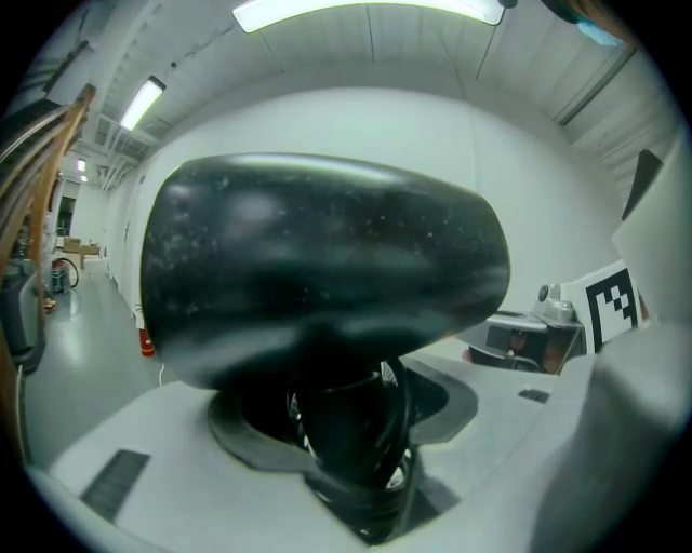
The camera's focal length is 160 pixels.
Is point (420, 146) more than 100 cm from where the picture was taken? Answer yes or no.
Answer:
no
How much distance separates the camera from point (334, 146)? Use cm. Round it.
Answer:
63
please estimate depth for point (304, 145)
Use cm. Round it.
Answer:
66
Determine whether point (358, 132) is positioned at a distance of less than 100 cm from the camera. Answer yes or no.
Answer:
yes
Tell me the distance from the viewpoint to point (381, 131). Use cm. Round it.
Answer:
59
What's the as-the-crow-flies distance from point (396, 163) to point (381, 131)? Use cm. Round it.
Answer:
20
